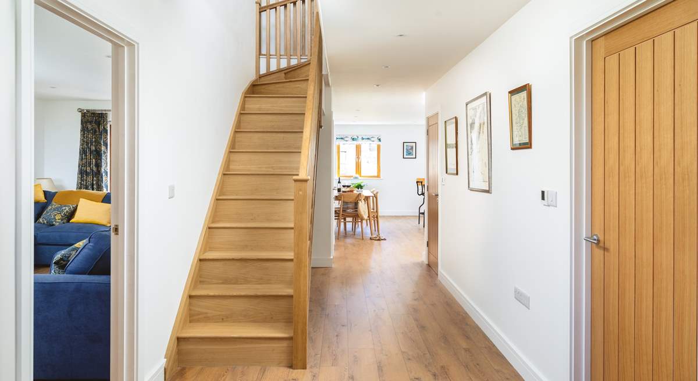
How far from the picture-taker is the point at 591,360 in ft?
6.56

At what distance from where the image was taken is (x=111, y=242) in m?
2.00

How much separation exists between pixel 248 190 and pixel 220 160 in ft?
1.15

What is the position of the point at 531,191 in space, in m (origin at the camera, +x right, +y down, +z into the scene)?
(1.13, 0.00, 2.43)

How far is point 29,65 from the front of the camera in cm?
134

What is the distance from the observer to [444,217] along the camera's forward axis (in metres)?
4.46

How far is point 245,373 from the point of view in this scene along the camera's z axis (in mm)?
2439

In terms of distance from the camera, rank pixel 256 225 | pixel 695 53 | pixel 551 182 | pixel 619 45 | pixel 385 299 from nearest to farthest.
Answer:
pixel 695 53, pixel 619 45, pixel 551 182, pixel 256 225, pixel 385 299

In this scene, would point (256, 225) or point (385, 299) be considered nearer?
point (256, 225)

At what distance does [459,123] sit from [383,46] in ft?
3.60

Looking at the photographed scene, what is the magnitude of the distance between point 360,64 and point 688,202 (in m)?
3.14

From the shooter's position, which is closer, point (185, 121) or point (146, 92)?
point (146, 92)

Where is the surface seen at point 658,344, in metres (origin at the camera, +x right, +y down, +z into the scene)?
(1.24, 0.62, 1.58)

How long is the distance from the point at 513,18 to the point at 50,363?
3.54 m

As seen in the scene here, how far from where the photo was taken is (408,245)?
670 cm

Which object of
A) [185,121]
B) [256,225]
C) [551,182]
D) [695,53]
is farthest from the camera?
[256,225]

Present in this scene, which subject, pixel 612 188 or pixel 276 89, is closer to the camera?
pixel 612 188

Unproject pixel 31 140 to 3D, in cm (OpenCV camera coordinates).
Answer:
(-110, -17, 138)

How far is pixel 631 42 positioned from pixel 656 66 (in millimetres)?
190

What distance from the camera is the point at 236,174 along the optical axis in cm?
351

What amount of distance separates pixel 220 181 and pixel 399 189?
25.4 ft

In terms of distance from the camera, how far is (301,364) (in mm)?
2502

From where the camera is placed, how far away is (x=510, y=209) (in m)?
2.75
